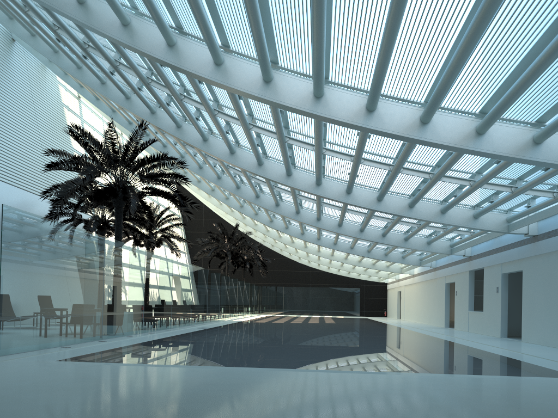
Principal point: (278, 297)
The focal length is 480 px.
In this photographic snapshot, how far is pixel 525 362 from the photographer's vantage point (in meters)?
9.44

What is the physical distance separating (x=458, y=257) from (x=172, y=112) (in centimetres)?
1429

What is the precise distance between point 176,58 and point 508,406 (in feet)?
25.8

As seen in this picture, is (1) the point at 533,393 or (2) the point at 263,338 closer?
(1) the point at 533,393

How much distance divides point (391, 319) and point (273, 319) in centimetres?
1121

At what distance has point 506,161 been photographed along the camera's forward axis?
925cm

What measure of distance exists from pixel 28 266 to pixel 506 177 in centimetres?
1056

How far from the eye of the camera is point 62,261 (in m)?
10.2

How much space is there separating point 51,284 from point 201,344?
382 cm

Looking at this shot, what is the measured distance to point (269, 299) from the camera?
44366 mm

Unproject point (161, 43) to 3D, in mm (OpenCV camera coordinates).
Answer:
(-2140, -4625, 8658)

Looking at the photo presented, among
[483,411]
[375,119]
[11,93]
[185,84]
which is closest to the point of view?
[483,411]

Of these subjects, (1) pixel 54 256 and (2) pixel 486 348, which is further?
(2) pixel 486 348

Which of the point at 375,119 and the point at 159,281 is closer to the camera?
the point at 375,119

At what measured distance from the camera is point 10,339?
8505 mm

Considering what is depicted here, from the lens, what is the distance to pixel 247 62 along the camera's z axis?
27.9ft

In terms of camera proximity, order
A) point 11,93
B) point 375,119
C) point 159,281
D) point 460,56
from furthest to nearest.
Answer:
1. point 11,93
2. point 159,281
3. point 375,119
4. point 460,56

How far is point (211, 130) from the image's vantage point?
14900mm

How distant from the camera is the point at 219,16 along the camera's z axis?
7665 mm

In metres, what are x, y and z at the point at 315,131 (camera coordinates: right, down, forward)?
(0.78, -3.55, 10.18)

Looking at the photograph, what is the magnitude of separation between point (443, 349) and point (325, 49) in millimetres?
7687

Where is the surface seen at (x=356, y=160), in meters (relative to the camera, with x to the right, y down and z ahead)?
(1.83, -3.22, 11.20)

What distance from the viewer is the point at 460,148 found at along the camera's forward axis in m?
8.19
